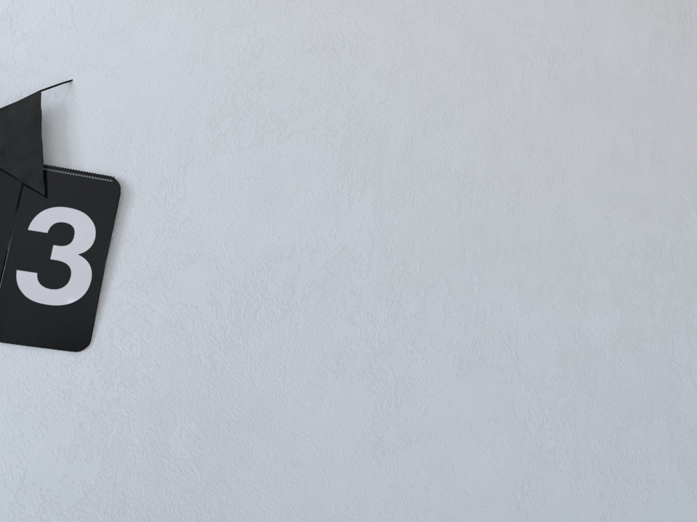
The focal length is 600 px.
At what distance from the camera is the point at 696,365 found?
1.25m

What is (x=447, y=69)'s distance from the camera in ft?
4.03

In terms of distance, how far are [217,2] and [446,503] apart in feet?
3.36

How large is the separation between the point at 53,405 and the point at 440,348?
67 centimetres

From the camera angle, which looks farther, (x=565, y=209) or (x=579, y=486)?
(x=565, y=209)

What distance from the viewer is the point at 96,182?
1034 millimetres

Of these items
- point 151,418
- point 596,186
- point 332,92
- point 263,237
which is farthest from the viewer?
point 596,186

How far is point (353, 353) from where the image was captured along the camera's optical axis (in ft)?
3.59

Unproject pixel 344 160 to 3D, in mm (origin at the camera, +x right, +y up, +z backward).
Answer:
(-8, 202, -1149)

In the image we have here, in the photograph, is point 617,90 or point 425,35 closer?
point 425,35

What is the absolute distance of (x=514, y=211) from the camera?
121cm

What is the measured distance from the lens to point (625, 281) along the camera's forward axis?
48.8 inches

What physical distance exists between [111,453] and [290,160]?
1.94ft

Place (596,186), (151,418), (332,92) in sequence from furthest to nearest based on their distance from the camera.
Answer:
(596,186) → (332,92) → (151,418)

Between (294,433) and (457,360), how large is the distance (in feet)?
1.08

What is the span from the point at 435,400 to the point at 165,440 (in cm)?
48

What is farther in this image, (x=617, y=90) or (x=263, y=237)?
(x=617, y=90)

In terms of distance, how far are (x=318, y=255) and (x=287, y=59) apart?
1.26 ft

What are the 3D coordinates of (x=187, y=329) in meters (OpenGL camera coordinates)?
(-0.28, -0.11, -1.04)

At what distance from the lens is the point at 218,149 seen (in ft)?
3.61

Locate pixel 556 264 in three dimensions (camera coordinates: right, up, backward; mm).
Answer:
(418, 4, -1212)

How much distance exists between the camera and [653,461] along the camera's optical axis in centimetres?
119

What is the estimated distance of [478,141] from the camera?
1219 millimetres
